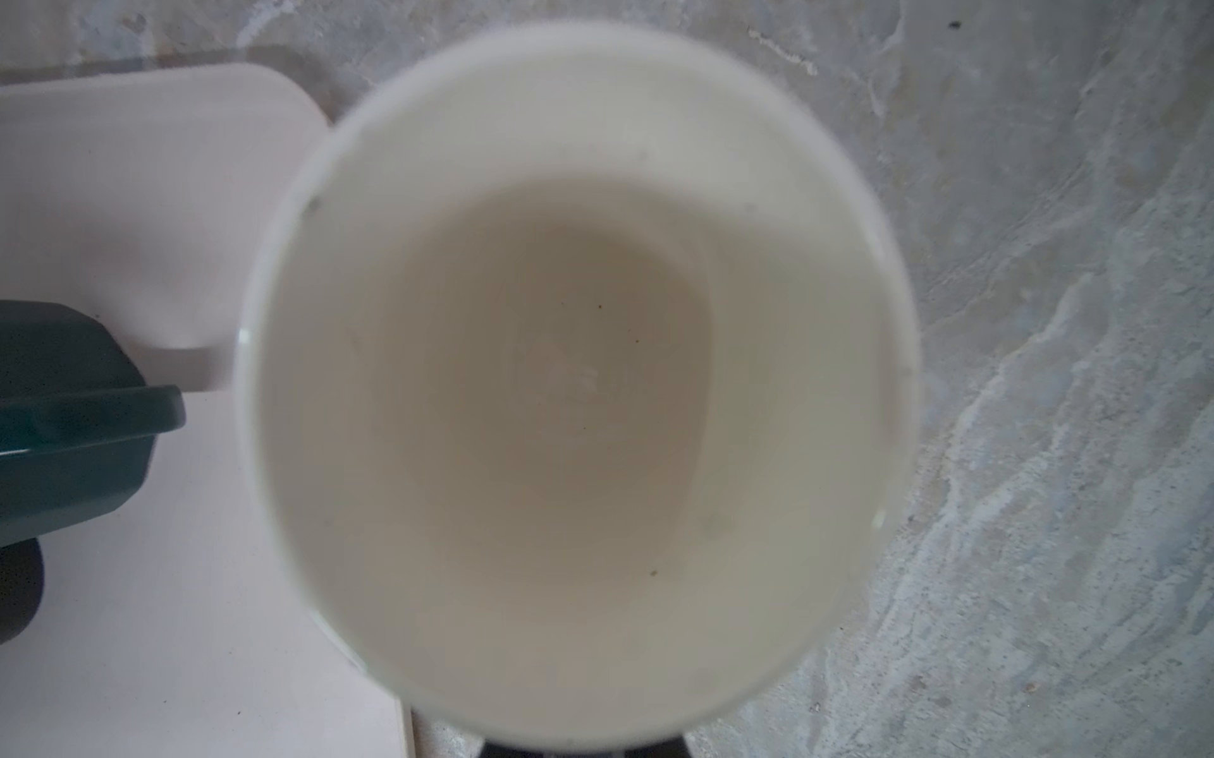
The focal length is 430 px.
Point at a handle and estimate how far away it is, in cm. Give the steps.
Pixel: (111, 406)
Edge pixels: (88, 391), (93, 444)
Span in the image = sqrt((93 - 88)^2 + (444 - 391)^2) = 53 px
Real span ≈ 1.8 cm
Distance = focal length * real span / span in the image = 430 * 1.8 / 53 = 14.6 cm
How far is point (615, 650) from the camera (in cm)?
7.9
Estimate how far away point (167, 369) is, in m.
0.177
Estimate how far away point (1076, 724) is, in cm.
17.8
